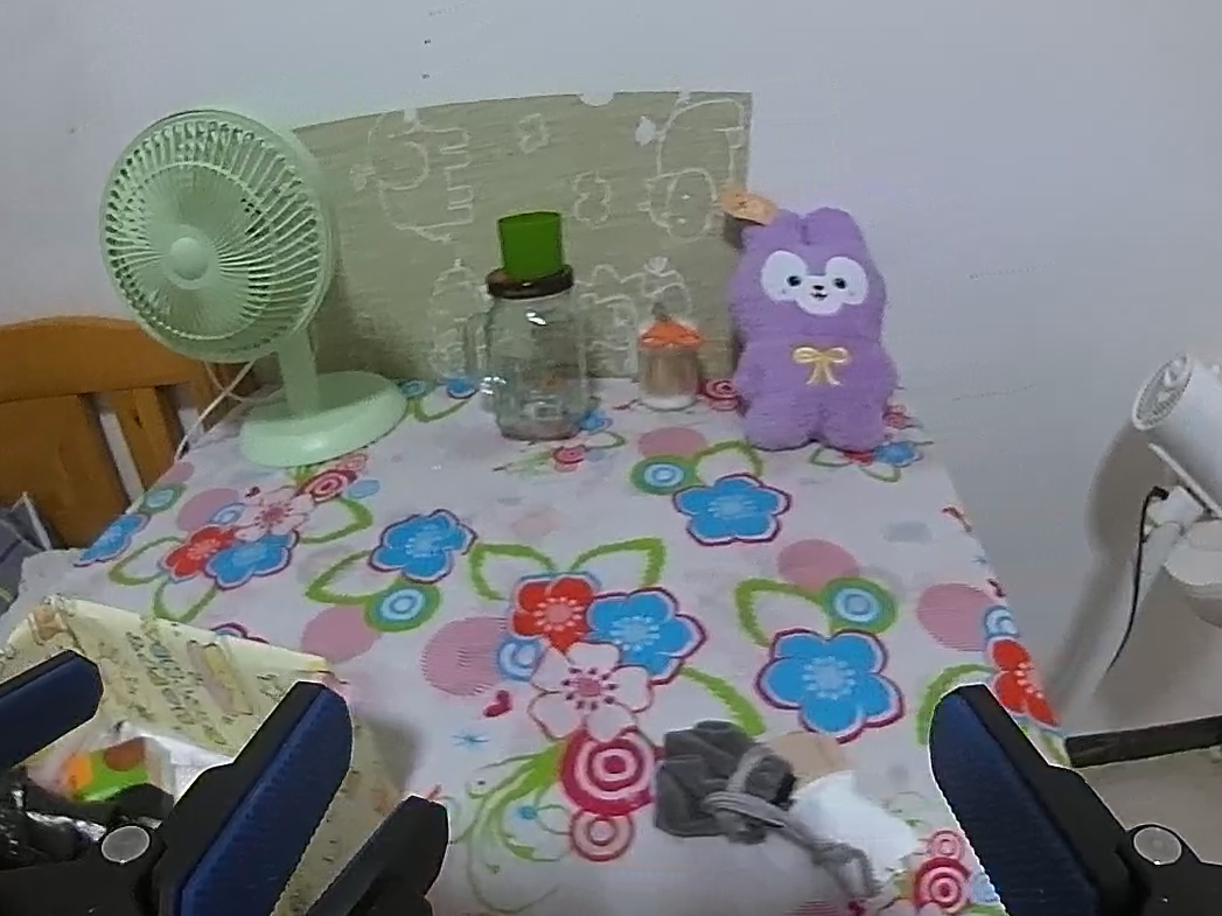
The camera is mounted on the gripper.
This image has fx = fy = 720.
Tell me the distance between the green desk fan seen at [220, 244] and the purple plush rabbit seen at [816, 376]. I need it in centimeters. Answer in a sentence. The distance from the green desk fan seen at [220, 244] to the purple plush rabbit seen at [816, 376] is 46.9 cm.
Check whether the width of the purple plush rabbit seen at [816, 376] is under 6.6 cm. no
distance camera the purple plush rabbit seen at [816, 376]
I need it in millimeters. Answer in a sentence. The purple plush rabbit seen at [816, 376] appears at a camera distance of 553 mm.
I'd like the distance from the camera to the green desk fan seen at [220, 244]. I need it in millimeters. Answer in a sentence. The green desk fan seen at [220, 244] is at a depth of 440 mm.
